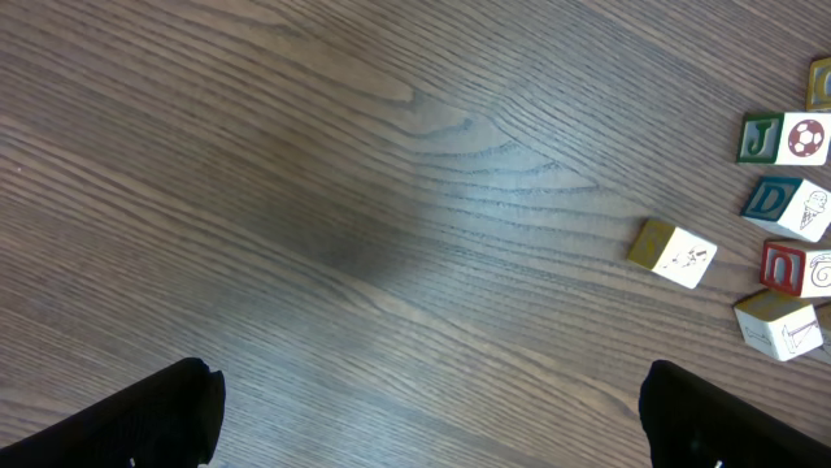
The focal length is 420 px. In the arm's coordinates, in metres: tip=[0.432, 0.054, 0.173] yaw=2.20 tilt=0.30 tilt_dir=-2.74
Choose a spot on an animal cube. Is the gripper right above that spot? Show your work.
Animal cube: at (670, 251)
Where the gripper would land: (396, 241)
Gap right in the image ≈ 0.163 m
Gap up in the image ≈ 0.000 m
Image right, in the arm's axes = (cos(yaw), sin(yaw)) = (cos(2.20), sin(2.20)) = (-0.589, 0.808)
Image up, in the arm's axes = (-sin(yaw), cos(yaw)) = (-0.808, -0.589)
Move = gap right * image right + gap up * image up = 0.163 * (-0.589, 0.808) + 0.000 * (-0.808, -0.589) = (-0.096, 0.132) m
Goal = tip + move = (0.432, 0.054) + (-0.096, 0.132) = (0.336, 0.186) m
Distance to move = sqrt((-0.096)^2 + 0.132^2) = 0.163 m
Lined up (within 0.02 m)? 0.163 >= 0.02, so no
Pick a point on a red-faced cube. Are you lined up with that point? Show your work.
Red-faced cube: at (795, 260)
Where the gripper would land: (396, 241)
Gap right in the image ≈ 0.252 m
Gap up in the image ≈ -0.008 m
Image right, in the arm's axes = (cos(yaw), sin(yaw)) = (cos(2.20), sin(2.20)) = (-0.589, 0.808)
Image up, in the arm's axes = (-sin(yaw), cos(yaw)) = (-0.808, -0.589)
Move = gap right * image right + gap up * image up = 0.252 * (-0.589, 0.808) + (-0.008) * (-0.808, -0.589) = (-0.142, 0.208) m
Goal = tip + move = (0.432, 0.054) + (-0.142, 0.208) = (0.290, 0.262) m
Distance to move = sqrt((-0.142)^2 + 0.208^2) = 0.252 m
Lined up (within 0.02 m)? 0.252 >= 0.02, so no
